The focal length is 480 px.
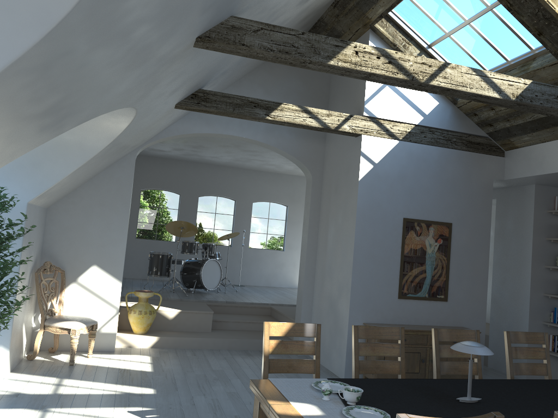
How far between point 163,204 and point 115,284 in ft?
18.1

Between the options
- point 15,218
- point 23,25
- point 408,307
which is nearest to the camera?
point 23,25

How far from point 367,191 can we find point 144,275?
23.3 ft

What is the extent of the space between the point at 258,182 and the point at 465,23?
293 inches

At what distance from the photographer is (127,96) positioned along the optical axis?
3871 millimetres

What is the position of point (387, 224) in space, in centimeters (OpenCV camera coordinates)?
(140, 20, 622)

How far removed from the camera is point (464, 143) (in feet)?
21.7

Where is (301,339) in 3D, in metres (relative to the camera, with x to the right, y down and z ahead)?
(0.33, 1.93, 7.14)

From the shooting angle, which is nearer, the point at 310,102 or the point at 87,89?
the point at 87,89

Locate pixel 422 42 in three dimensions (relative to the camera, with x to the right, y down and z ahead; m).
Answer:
(1.87, -2.18, 6.31)

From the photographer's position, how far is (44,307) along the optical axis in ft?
20.3

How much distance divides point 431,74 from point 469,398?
266 centimetres

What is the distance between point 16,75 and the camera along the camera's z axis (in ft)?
7.45

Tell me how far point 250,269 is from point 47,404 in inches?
316

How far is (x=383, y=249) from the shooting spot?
6187mm

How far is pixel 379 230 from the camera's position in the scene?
6.18 m

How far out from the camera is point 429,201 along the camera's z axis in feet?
21.0

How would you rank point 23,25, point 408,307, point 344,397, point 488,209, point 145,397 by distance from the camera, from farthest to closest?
point 488,209 > point 408,307 > point 145,397 > point 344,397 > point 23,25

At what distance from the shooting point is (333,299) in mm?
6519

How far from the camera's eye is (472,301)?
21.4ft

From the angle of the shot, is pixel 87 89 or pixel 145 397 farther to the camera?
pixel 145 397

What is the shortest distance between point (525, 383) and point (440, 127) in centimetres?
382

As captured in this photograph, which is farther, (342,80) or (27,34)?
(342,80)
